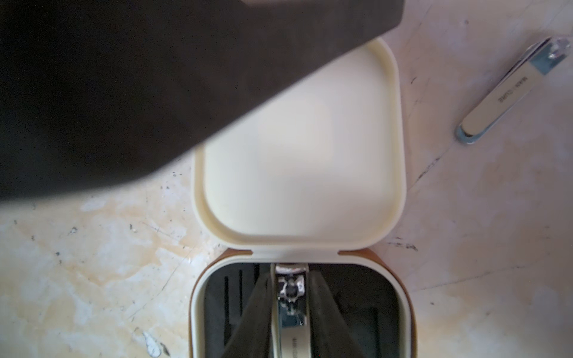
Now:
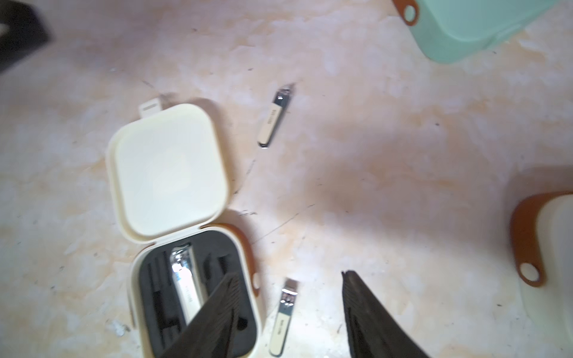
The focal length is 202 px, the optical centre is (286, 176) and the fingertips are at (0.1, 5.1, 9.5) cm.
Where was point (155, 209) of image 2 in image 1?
[260, 198]
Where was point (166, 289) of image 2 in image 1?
[248, 327]
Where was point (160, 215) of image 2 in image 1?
[264, 210]
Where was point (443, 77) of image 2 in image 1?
out of view
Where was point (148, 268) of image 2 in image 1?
[224, 285]
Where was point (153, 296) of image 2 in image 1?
[225, 330]
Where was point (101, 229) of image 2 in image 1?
[144, 190]
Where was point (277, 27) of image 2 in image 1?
out of view
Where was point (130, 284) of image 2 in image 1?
[194, 301]
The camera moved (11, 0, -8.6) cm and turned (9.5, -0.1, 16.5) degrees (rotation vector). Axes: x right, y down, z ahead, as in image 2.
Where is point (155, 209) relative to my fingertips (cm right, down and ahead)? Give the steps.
In image 1: (260, 198)
Lens distortion: small
Corrected for the turn = (260, 198) rotated by (-9.5, 0.1, -16.5) degrees = (272, 239)
Shift in x = 272 − 155 = 117 px
Pixels from centre = 272 − 286 = -14 px
Depth = (focal length × move right − pixels from centre × move ahead) / shift = (202 × 11 − (-14) × (-8.6)) / 117 = (2222 − 120.4) / 117 = 2101.6 / 117 = 18.0 cm
Right of the camera ≈ -11.7 cm
Down from the camera ≈ 2.7 cm
Offset = (right, down, depth) − fingertips = (-11.7, 2.7, 18.0) − (0.1, 5.1, 9.5) = (-11.8, -2.4, 8.5) cm
Between the fingers? no
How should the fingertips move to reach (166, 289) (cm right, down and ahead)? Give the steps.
In image 1: (248, 327)
Lens distortion: small
Corrected for the turn = (248, 327) rotated by (-9.5, 0.1, -16.5) degrees = (299, 393)
Shift in x = 299 − 166 = 133 px
Pixels from centre = 299 − 286 = 13 px
Depth = (focal length × move right − pixels from centre × move ahead) / shift = (202 × 11 − 13 × (-8.6)) / 133 = (2222 − (-111.8)) / 133 = 2333.8 / 133 = 17.5 cm
Right of the camera ≈ -10.4 cm
Down from the camera ≈ 9.2 cm
Offset = (right, down, depth) − fingertips = (-10.4, 9.2, 17.5) − (0.1, 5.1, 9.5) = (-10.5, 4.1, 8.0) cm
Between the fingers? no
